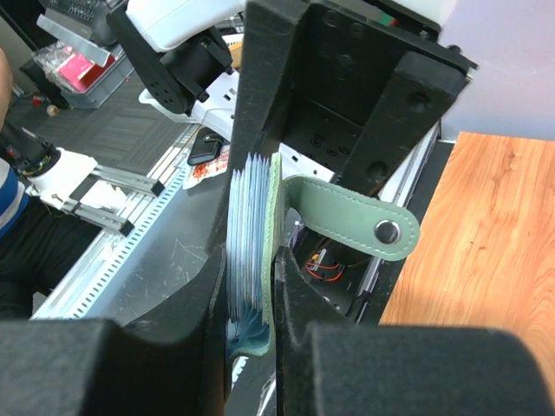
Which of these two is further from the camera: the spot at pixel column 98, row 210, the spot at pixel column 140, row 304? The spot at pixel column 98, row 210
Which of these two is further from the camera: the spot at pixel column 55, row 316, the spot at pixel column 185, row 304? The spot at pixel column 55, row 316
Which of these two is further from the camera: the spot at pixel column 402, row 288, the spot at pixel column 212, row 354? The spot at pixel column 402, row 288
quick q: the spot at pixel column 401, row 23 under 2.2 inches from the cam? No
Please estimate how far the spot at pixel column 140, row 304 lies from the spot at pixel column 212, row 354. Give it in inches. 25.0 inches
